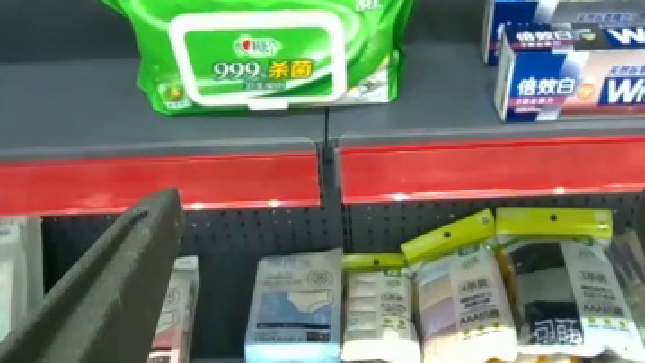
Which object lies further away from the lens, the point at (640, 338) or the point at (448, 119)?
point at (640, 338)
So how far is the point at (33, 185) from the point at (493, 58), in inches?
14.5
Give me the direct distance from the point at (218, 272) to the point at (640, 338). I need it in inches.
22.9
